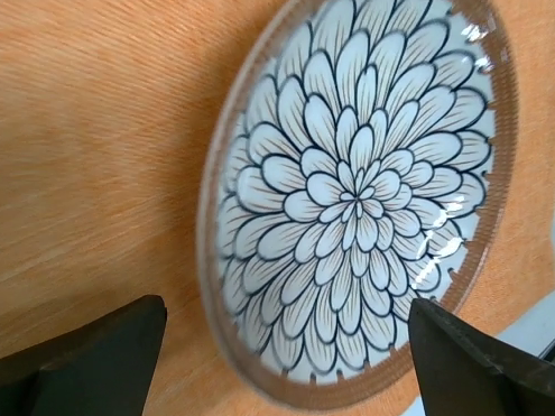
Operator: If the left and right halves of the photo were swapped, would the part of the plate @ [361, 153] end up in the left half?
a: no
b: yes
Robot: b: yes
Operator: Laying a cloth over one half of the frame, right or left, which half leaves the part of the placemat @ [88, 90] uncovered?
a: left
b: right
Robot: b: right
